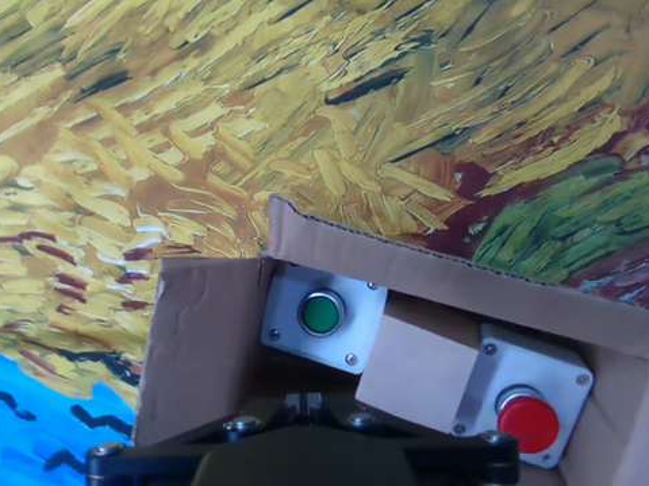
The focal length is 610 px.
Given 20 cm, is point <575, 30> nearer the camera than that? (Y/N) N
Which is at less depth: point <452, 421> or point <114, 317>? Point <452, 421>
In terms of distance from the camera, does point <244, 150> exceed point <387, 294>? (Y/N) Y
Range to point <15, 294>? 49 cm
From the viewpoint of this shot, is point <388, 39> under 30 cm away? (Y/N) N
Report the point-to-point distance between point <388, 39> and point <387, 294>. 18 cm
